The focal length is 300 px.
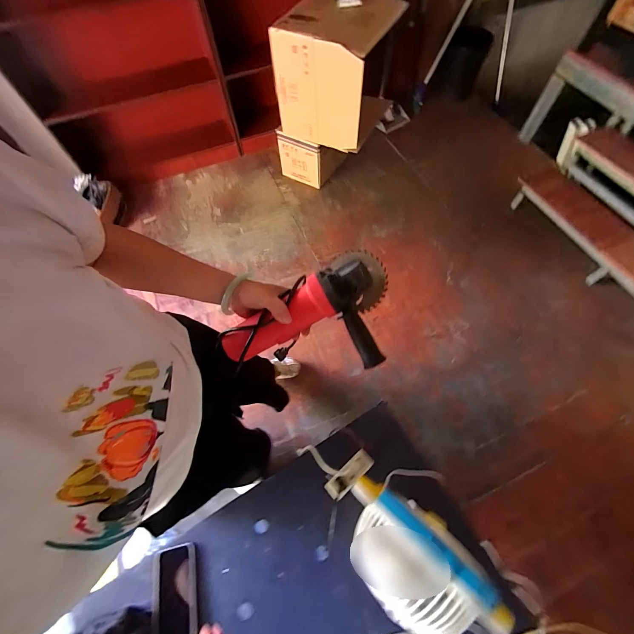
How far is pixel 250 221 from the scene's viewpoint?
1.863m

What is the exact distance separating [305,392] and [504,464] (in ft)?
2.870

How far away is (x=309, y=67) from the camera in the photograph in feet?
4.641

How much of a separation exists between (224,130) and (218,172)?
0.856 feet

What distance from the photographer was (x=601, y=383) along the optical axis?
1367mm

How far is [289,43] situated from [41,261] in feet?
5.435

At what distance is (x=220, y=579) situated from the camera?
59.9cm

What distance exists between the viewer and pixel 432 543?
1.447ft

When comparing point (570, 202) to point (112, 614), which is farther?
point (570, 202)

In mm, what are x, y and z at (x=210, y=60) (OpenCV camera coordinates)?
(-613, -1477, 1725)

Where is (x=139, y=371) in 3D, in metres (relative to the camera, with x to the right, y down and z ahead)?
(-0.158, 0.048, 0.267)

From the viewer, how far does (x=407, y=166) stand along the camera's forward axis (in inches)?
77.81

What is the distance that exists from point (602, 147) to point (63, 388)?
95.48 inches

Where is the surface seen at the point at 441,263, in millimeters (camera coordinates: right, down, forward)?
(704, -301, 1691)

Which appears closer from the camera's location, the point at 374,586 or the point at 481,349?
the point at 374,586

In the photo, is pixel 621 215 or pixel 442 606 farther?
pixel 621 215

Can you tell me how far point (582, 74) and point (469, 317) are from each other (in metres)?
1.480

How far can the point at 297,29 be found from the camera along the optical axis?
1357mm

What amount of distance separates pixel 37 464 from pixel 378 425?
0.668 m

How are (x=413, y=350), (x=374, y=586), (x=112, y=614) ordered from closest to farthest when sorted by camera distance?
(x=374, y=586), (x=112, y=614), (x=413, y=350)

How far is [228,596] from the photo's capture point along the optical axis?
0.589 m

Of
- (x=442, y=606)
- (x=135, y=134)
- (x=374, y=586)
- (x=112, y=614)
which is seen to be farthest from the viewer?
(x=135, y=134)

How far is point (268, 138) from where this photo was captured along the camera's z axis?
6.708 feet
